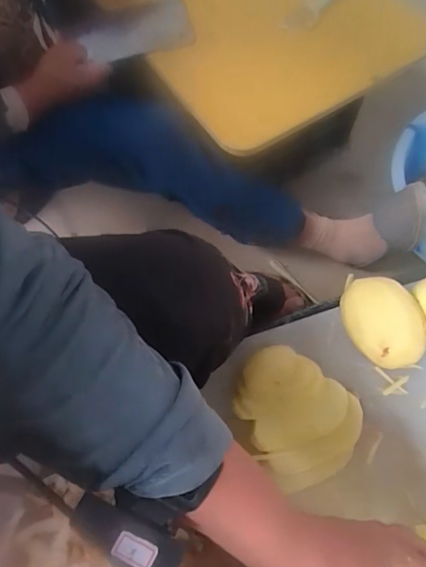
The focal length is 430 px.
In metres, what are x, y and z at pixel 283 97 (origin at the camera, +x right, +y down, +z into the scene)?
(0.136, -0.353, 0.843)

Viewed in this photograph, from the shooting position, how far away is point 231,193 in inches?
28.20

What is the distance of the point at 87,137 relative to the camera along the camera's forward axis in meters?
0.64

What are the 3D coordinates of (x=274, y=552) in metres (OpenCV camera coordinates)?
(0.038, 0.166, 0.248)

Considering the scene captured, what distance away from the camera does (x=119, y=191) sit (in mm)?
720

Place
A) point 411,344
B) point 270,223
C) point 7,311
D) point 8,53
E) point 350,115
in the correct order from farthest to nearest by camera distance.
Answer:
point 350,115 > point 270,223 > point 8,53 > point 411,344 > point 7,311

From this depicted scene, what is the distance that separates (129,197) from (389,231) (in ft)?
1.38

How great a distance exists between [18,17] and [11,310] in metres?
0.58

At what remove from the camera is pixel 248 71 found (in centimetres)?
77.4

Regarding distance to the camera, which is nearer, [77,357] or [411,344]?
[77,357]

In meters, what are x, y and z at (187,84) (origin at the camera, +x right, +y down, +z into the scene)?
(-0.044, -0.354, 0.804)

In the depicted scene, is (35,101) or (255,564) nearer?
(255,564)

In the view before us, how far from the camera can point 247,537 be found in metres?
0.25

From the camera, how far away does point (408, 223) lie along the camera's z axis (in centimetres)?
62.5

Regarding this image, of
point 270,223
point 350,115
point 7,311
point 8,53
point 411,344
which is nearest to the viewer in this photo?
point 7,311

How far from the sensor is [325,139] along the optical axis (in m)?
0.88

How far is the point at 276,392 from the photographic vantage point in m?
0.42

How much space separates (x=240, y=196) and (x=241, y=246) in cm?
9.3

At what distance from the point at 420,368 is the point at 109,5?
77.0cm

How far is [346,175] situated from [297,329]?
590mm

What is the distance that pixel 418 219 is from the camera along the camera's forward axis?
61.6 cm

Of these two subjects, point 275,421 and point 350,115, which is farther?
point 350,115

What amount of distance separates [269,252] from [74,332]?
58.2 centimetres
